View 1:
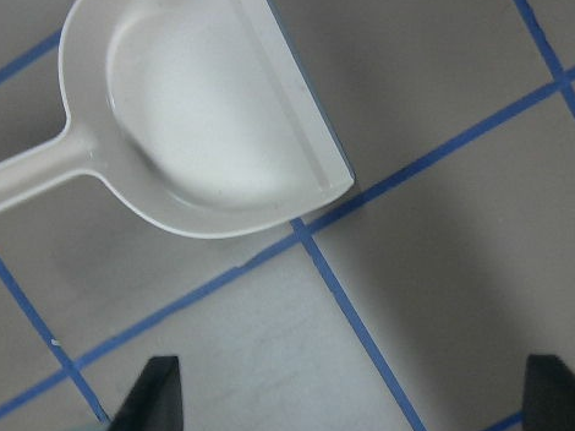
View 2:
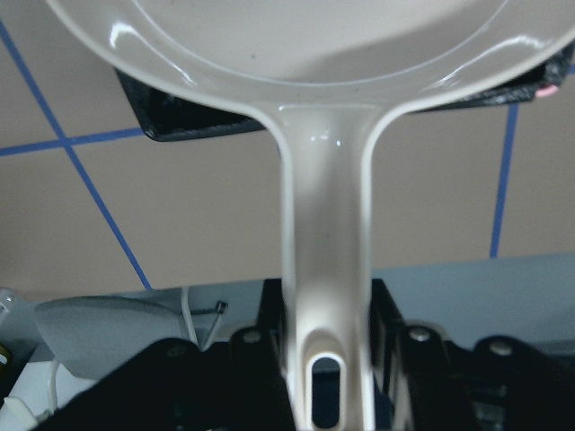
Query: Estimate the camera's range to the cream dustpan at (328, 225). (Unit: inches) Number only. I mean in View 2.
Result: 5.7
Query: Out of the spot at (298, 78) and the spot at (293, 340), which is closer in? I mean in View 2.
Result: spot at (293, 340)
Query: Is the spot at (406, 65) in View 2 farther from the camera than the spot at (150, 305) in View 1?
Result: no
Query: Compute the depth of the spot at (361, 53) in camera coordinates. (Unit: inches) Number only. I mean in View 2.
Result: 6.8
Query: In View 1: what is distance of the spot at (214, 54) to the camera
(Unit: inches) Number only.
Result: 17.6
